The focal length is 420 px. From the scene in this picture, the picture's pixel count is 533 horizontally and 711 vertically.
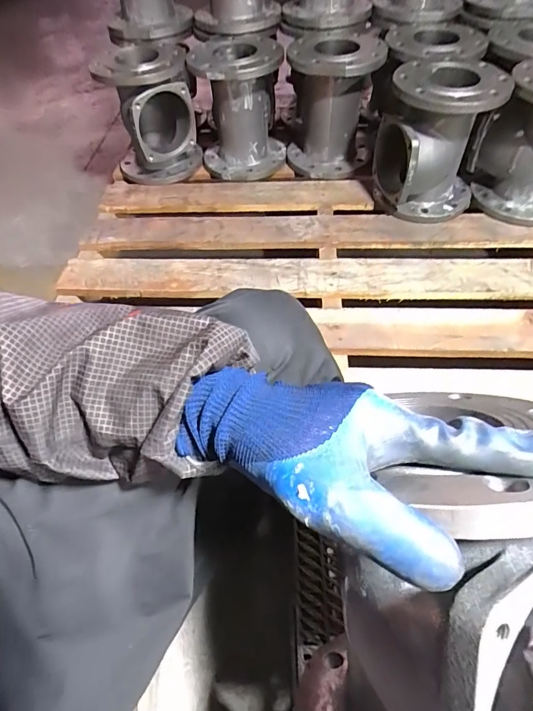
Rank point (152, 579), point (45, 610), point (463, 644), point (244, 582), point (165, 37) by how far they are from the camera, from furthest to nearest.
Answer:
point (165, 37) > point (244, 582) > point (152, 579) > point (45, 610) > point (463, 644)

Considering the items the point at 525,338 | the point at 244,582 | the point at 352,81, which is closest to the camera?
the point at 244,582

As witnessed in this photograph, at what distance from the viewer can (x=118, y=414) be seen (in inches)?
9.81

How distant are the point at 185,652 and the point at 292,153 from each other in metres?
1.033

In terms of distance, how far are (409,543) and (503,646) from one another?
0.058 metres

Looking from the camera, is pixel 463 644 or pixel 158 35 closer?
pixel 463 644

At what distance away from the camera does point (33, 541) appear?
286mm

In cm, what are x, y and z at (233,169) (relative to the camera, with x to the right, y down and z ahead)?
(-7.9, -44.8, 100.6)

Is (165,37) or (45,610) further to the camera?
(165,37)

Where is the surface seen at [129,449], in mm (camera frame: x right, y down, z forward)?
(-86, 59, 264)

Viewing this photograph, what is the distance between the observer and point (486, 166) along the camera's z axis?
3.076 feet

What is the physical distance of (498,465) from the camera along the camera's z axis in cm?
19.8

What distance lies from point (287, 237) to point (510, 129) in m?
0.512

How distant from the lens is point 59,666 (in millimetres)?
297

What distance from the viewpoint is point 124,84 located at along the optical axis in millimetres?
835

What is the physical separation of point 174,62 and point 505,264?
0.761 metres

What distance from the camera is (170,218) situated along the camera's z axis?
98.4 centimetres

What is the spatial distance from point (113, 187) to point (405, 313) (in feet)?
2.582

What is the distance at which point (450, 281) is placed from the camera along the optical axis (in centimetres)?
78.8

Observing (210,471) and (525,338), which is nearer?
(210,471)

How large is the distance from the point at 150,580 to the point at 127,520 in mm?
62

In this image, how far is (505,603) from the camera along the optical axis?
0.173 metres

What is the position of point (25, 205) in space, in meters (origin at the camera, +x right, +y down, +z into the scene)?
(-0.802, -0.499, 1.393)
